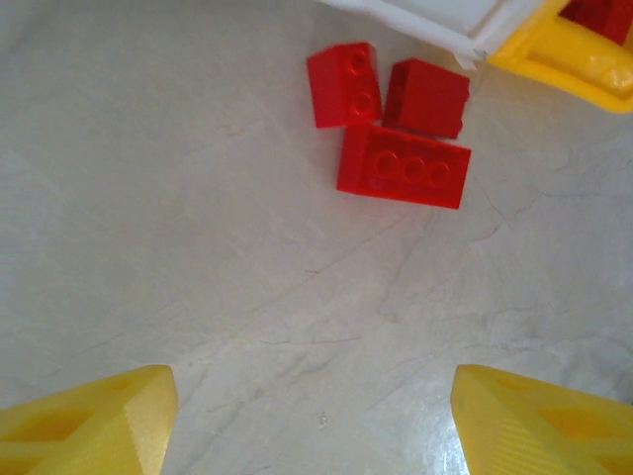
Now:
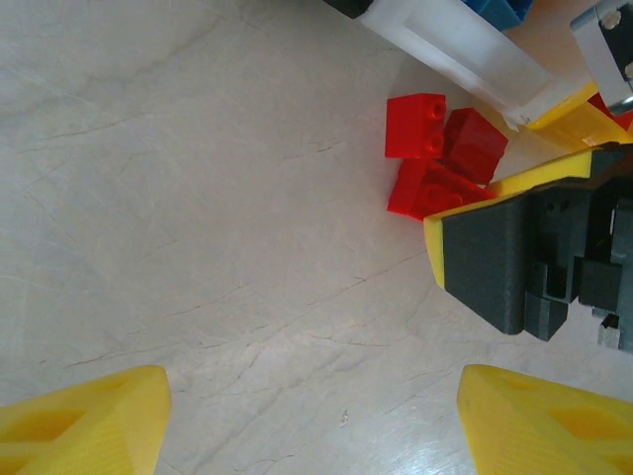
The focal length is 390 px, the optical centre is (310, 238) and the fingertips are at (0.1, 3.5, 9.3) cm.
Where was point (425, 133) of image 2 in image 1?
[348, 94]
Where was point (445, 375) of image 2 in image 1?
[436, 357]
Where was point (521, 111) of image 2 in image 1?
[473, 44]
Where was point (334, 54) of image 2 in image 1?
[225, 15]
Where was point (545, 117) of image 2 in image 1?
[507, 45]
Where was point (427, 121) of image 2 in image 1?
[348, 78]
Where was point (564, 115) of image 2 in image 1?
[530, 39]
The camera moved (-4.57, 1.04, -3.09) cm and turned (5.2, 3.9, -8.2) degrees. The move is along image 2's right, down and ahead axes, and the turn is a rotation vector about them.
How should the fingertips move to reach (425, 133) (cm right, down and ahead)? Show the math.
Same point in image 1: (348, 94)
Lens distortion: small
With the camera's turn undone = (348, 94) rotated by (-5.2, -3.9, 8.2) degrees = (338, 138)
Parallax in x = 338 - 425 = -87 px
Pixels from centre = 338 - 310 = 28 px
Depth = (focal length × move right - pixels from centre × move ahead) / parallax = (390 × (-4.57) - 28 × (-3.09)) / (-87) = (-1782.3 - (-86.52)) / (-87) = -1695.78 / (-87) = 19.5 cm
Right of the camera = (x - centre x) × depth / focal length = (425 - 310) × 19.5 / 390 = 5.8 cm
Down from the camera = (y - centre y) × depth / focal length = (133 - 238) × 19.5 / 390 = -5.2 cm
From the fingertips = (right, down, depth) - fingertips = (5.8, -5.2, 19.5) - (0.1, 3.5, 9.3) = (5.7, -8.7, 10.2) cm
Between the fingers? no
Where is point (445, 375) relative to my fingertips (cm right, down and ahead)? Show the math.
Same point in image 1: (436, 357)
Lens distortion: small
With the camera's turn undone = (436, 357) rotated by (-5.2, -3.9, 8.2) degrees = (390, 410)
Parallax in x = 390 - 445 = -55 px
Pixels from centre = 390 - 310 = 80 px
Depth = (focal length × move right - pixels from centre × move ahead) / parallax = (390 × (-4.57) - 80 × (-3.09)) / (-55) = (-1782.3 - (-247.2)) / (-55) = -1535.1 / (-55) = 27.9 cm
Right of the camera = (x - centre x) × depth / focal length = (445 - 310) × 27.9 / 390 = 9.7 cm
Down from the camera = (y - centre y) × depth / focal length = (375 - 238) × 27.9 / 390 = 9.8 cm
From the fingertips = (right, down, depth) - fingertips = (9.7, 9.8, 27.9) - (0.1, 3.5, 9.3) = (9.6, 6.3, 18.6) cm
Between the fingers? no
